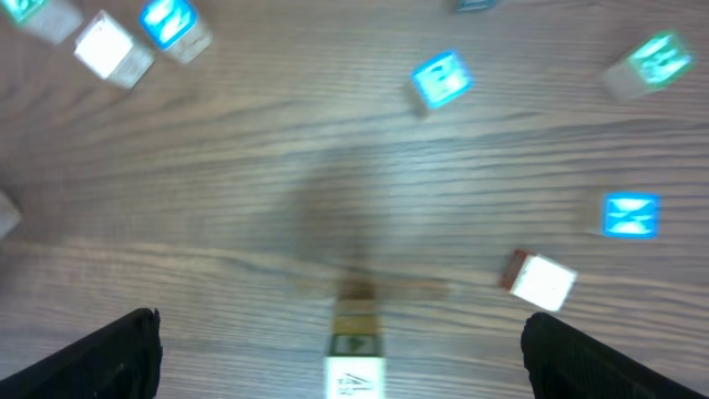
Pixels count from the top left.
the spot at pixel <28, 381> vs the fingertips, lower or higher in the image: Lower.
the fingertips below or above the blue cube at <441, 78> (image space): Below.
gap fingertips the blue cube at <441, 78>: 19.1 cm.
